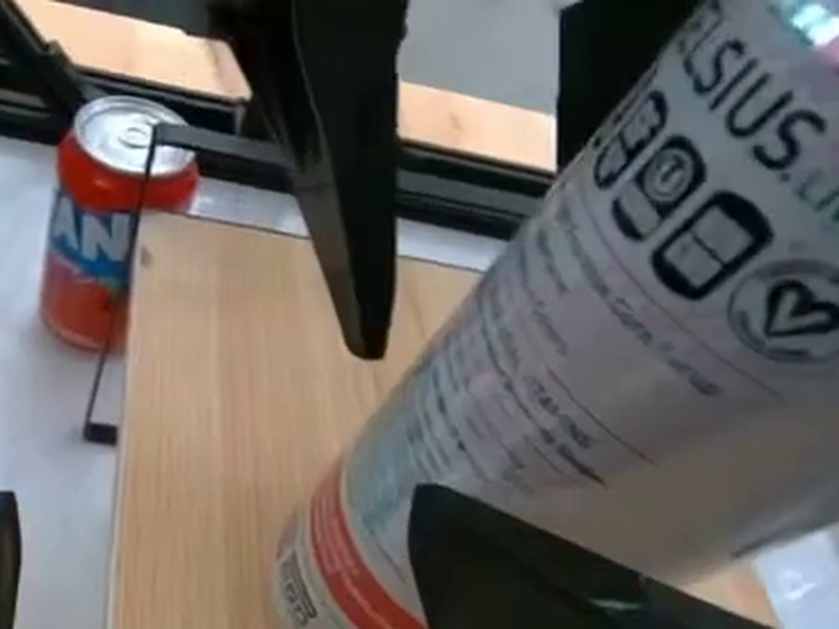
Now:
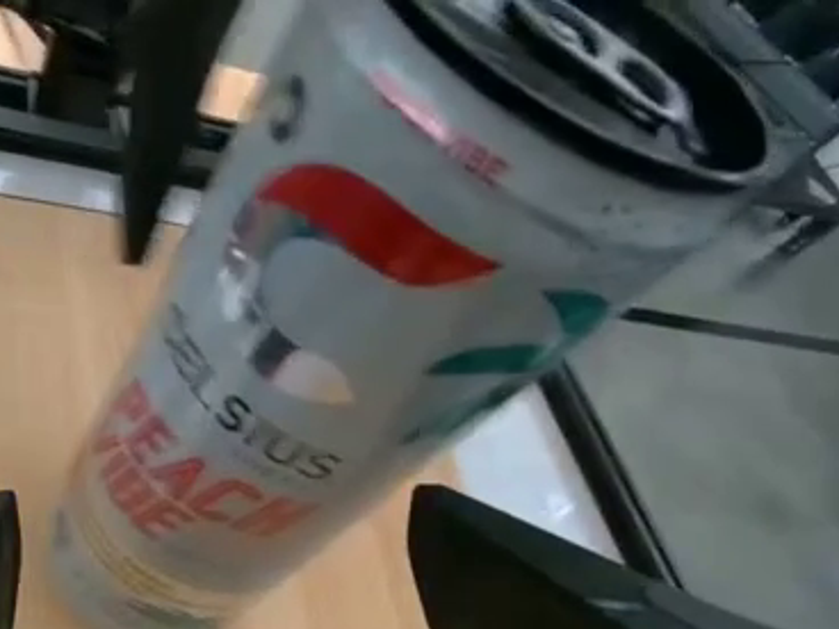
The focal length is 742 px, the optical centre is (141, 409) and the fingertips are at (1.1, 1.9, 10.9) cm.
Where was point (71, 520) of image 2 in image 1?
[305, 559]
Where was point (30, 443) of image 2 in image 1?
[267, 480]
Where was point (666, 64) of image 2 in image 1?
out of view
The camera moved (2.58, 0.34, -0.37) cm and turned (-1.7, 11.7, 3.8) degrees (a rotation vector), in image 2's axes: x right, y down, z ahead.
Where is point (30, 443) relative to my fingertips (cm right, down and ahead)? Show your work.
Match in image 1: (267, 480)
Lens distortion: small
With the camera's turn undone = (267, 480) rotated by (1.7, -11.7, -3.8) degrees = (118, 454)
Parallax in x = 118 − 30 = 88 px
Pixels from centre = 118 − 141 = -23 px
Depth = (focal length × move right − pixels from centre × move ahead) ÷ parallax = (742 × 2.58 − (-23) × (-0.37)) ÷ 88 = (1914.36 − 8.51) ÷ 88 = 1905.85 ÷ 88 = 21.7 cm
Right of the camera = (x − centre x) × depth ÷ focal length = (30 − 141) × 21.7 ÷ 742 = -3.2 cm
Down from the camera = (y − centre y) × depth ÷ focal length = (443 − 409) × 21.7 ÷ 742 = 1.0 cm
From the fingertips = (right, down, depth) − fingertips = (-3.2, 1.0, 21.7) − (1.1, 1.9, 10.9) = (-4.3, -0.9, 10.8) cm
Is that point where the fingertips would close? no
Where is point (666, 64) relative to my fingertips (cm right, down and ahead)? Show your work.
Match in image 1: out of view, so can't triangulate
Depth ≈ 9.0 cm
Right of the camera = (x − centre x) × depth ÷ focal length = (666 − 141) × 9.0 ÷ 742 = 6.4 cm
Down from the camera = (y − centre y) × depth ÷ focal length = (64 − 409) × 9.0 ÷ 742 = -4.2 cm
From the fingertips = (right, down, depth) − fingertips = (6.4, -4.2, 9.0) − (1.1, 1.9, 10.9) = (5.3, -6.1, -1.9) cm
Is that point where the fingertips would close? no
